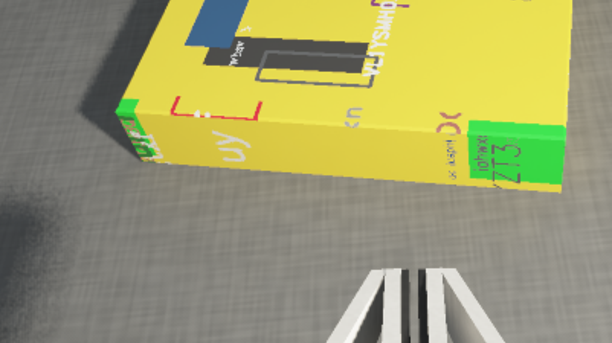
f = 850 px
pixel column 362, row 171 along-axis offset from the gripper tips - 14.1cm
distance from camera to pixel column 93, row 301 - 24.3cm
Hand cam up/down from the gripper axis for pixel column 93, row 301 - down
